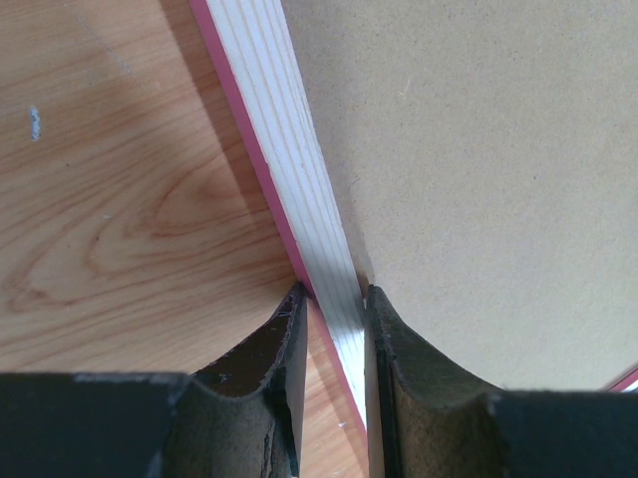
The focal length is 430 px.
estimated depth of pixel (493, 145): 15.5 cm
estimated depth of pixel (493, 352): 22.2 cm
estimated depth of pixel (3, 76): 9.1 cm
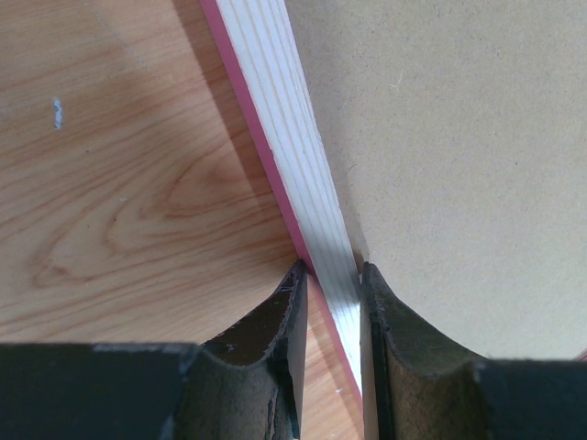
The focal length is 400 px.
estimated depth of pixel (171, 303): 13.9 cm
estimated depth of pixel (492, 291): 20.4 cm
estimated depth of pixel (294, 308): 10.0 cm
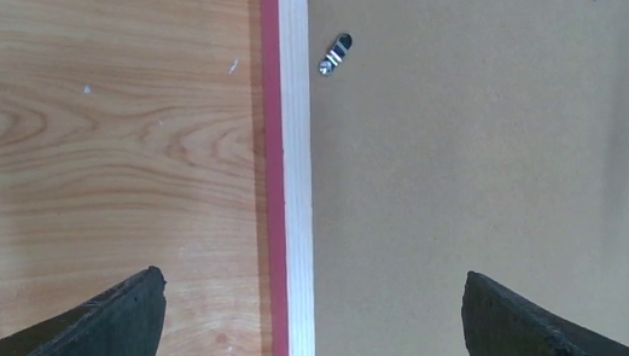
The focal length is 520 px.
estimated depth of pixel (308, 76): 24.5 cm
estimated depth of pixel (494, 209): 32.2 cm
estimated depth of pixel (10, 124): 20.3 cm
